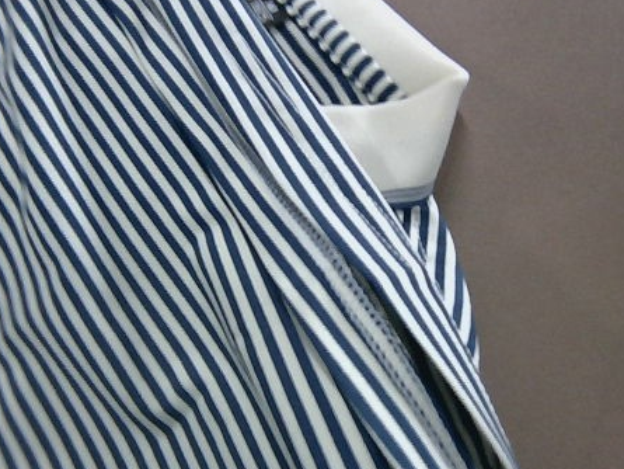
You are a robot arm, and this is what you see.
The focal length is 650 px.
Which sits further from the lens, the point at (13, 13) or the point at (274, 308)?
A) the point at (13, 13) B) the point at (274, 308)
A)
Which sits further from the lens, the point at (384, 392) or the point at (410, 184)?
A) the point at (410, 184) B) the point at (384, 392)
A)
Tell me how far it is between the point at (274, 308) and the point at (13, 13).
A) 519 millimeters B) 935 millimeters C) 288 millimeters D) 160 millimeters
D)
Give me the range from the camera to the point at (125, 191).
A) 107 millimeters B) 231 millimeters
B)
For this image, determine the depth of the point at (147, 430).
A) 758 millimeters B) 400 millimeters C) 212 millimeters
C)
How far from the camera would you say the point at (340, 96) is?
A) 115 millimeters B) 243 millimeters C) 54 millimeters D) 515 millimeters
B)
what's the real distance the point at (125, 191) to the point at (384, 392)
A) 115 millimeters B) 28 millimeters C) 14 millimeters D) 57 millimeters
A)
